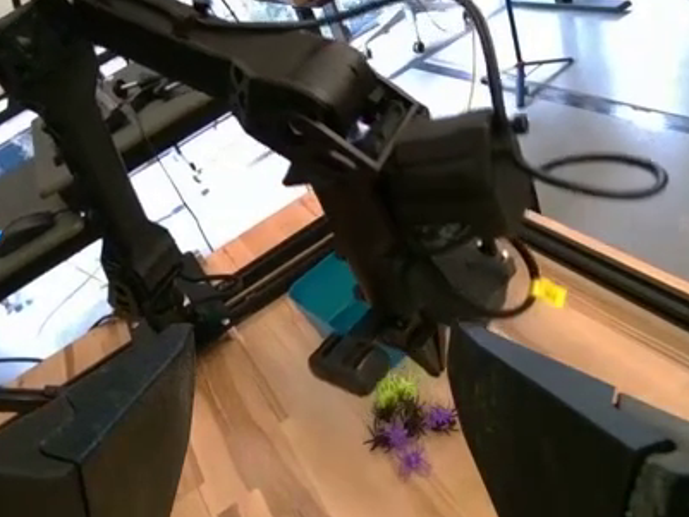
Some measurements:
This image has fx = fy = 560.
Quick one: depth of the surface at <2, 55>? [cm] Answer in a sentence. From where the picture was taken, the surface at <2, 55> is about 38.6 cm away.
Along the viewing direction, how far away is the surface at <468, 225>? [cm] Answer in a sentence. In this image, the depth of the surface at <468, 225> is roughly 34.4 cm.
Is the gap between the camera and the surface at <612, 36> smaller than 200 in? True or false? True.
